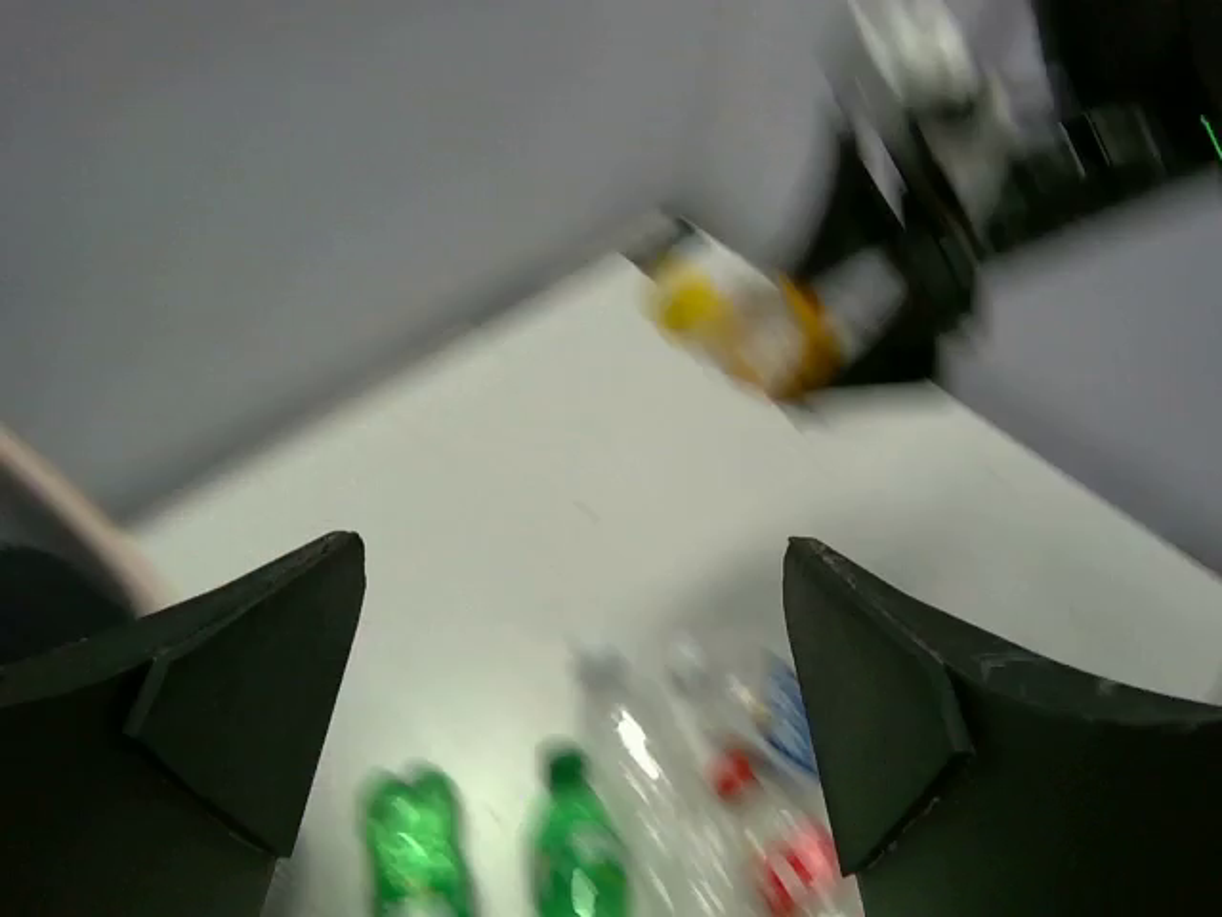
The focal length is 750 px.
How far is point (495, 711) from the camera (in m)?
0.530
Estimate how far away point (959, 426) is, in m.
0.745
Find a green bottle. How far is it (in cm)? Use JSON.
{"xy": [579, 870], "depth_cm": 42.6}
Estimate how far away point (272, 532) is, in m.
0.587
